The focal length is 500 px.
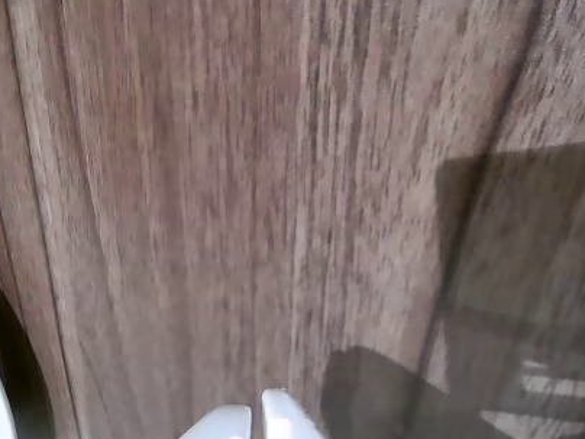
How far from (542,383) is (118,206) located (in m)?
0.121

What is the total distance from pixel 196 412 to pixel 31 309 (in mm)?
91

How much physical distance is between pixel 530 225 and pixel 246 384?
0.093m

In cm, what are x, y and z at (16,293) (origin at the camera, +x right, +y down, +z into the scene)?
(-12.2, 3.3, 20.7)

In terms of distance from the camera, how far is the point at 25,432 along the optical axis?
0.818 feet

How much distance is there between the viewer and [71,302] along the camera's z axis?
188 mm

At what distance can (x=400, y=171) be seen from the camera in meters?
0.112

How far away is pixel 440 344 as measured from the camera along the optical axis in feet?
0.399

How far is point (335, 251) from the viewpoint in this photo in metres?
0.126

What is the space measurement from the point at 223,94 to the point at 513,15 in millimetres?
62

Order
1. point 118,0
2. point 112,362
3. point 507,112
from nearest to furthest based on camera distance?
1. point 507,112
2. point 118,0
3. point 112,362

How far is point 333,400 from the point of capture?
0.142 meters

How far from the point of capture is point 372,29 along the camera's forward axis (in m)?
0.105

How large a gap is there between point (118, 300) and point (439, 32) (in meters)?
0.132

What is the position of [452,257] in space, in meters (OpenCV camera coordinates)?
(0.033, 0.008, 0.114)

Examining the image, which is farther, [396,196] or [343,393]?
[343,393]

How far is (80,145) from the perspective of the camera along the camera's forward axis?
0.156 meters

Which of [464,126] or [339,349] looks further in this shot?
[339,349]

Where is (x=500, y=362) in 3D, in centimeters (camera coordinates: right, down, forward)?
(4.3, 3.1, 11.7)

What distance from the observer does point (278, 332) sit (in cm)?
14.3

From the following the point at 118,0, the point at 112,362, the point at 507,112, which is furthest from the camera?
the point at 112,362

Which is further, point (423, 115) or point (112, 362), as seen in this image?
point (112, 362)
